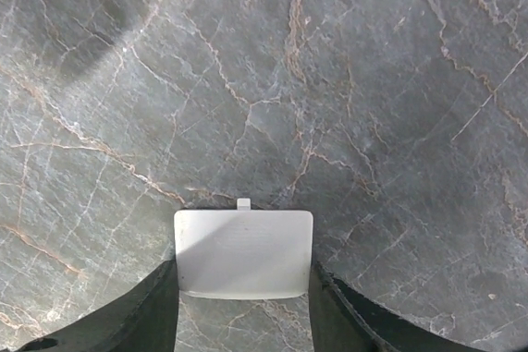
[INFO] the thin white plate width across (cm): 4.9
